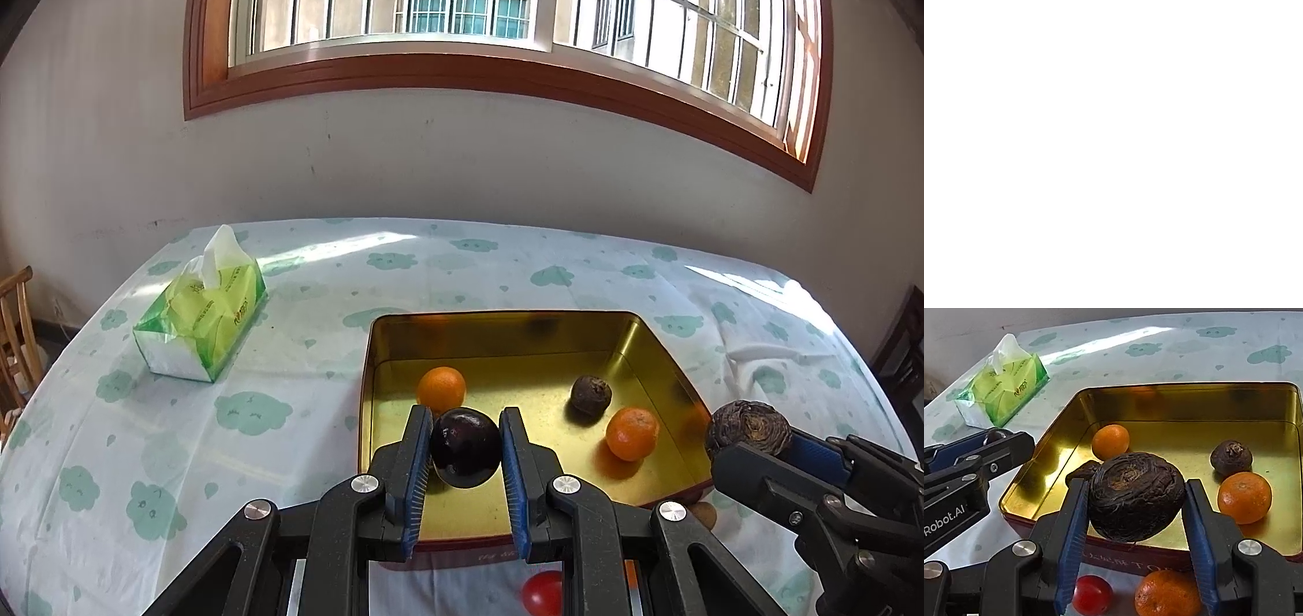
Is it the case that the wrinkled dark fruit seen at (1135, 496) lies farther from the camera than the tomato seen at (1092, 595)?
Answer: No
How far back from the lens is the surface at (959, 556)? Reply in plain English.
Answer: About 287 millimeters.
How much distance separates the camera from the surface at (1259, 456)? Reply in plain English.
Answer: 269 millimeters or so.
Of the two, the surface at (1183, 534) and the surface at (1167, 332), which one is farther back? Reply in plain English.
Answer: My answer is the surface at (1167, 332).
